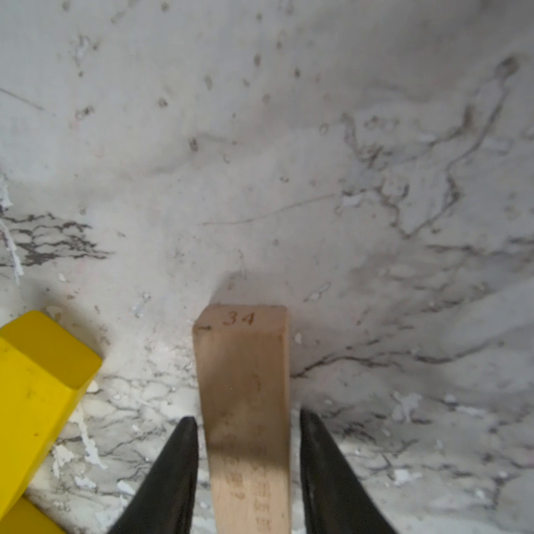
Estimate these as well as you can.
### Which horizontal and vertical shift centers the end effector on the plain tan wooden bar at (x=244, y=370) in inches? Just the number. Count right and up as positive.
(0.0, 1.3)

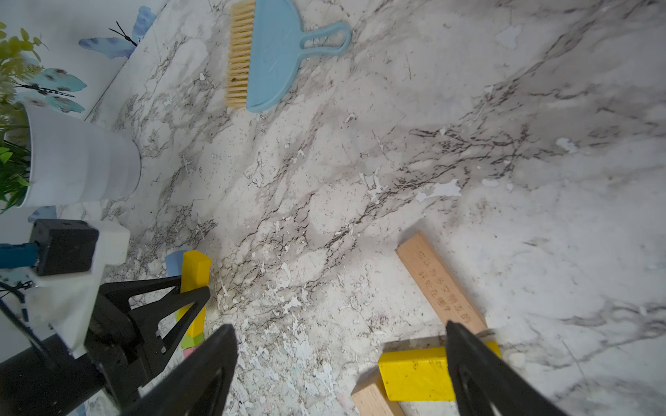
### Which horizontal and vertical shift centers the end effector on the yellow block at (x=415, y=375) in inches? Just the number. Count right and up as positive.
(2.5, -4.1)

